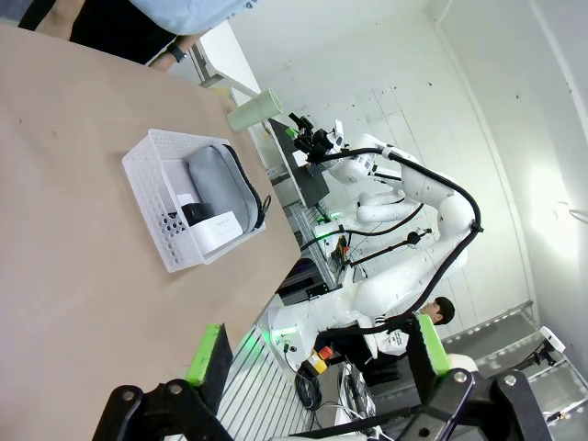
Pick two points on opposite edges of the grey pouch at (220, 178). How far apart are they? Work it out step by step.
True span: about 19.6 cm
Edge pixels: (198, 151), (258, 227)
Span in the image = sqrt((258 - 198)^2 + (227 - 151)^2) = 97 px
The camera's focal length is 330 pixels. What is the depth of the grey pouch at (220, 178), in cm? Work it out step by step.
Depth = focal length * true span / span in the image = 330 * 19.6 / 97 = 66.7 cm
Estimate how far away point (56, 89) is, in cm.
36.0
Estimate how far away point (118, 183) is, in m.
0.443
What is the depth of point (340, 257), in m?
2.650
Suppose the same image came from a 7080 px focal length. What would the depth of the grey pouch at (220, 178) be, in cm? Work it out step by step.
Depth = focal length * true span / span in the image = 7080 * 19.6 / 97 = 1430.6 cm
